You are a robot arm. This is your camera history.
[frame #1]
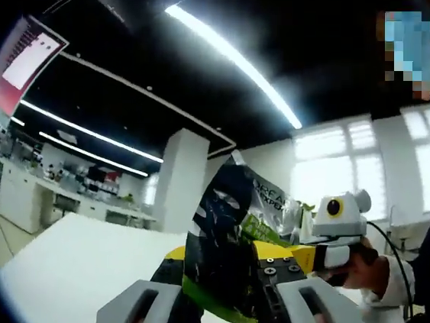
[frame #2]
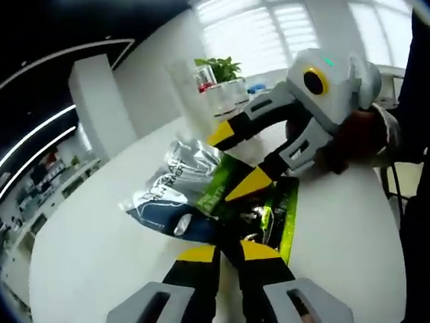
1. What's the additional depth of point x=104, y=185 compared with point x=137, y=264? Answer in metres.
0.32
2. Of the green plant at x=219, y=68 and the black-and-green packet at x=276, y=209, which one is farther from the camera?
green plant
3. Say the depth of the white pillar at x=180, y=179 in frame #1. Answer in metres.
2.93
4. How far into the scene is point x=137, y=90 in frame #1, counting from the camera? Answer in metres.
2.29
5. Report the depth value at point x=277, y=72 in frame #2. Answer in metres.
1.92
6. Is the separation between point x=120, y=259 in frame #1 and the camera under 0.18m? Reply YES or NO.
NO.
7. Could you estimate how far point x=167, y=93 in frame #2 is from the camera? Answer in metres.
2.81
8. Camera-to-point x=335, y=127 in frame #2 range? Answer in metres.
0.12
